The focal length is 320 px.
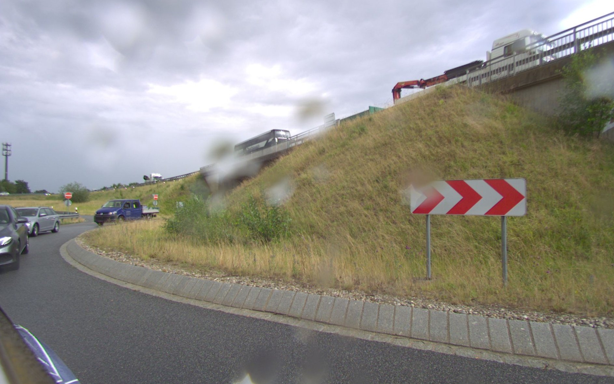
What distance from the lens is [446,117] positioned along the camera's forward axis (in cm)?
1246

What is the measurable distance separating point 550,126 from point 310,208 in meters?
8.17

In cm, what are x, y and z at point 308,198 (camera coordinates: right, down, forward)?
(5, 24, 1205)

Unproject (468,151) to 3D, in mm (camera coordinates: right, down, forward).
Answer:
(4908, -1210, 9949)

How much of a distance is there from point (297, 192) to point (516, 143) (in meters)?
7.86

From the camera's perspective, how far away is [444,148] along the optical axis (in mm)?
10391

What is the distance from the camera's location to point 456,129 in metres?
11.0

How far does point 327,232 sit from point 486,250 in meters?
3.85

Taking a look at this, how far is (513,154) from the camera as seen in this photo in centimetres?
944

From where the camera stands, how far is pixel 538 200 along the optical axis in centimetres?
425

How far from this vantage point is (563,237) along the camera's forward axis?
6509 mm

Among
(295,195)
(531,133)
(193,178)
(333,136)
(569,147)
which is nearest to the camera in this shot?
(569,147)

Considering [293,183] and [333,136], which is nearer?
[293,183]

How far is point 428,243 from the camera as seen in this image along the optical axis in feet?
23.4

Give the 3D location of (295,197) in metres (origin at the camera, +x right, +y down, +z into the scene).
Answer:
(-0.49, 0.23, 13.43)

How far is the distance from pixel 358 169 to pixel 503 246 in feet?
20.8

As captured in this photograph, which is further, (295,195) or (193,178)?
(193,178)

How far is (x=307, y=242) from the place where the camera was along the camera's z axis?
8489 millimetres

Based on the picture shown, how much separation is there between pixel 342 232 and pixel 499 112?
24.9 ft

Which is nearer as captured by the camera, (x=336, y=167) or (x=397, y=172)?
(x=397, y=172)

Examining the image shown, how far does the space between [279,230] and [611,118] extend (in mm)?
10554

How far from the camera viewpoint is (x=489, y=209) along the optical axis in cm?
459

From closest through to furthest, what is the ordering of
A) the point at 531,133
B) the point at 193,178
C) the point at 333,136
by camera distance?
1. the point at 531,133
2. the point at 333,136
3. the point at 193,178
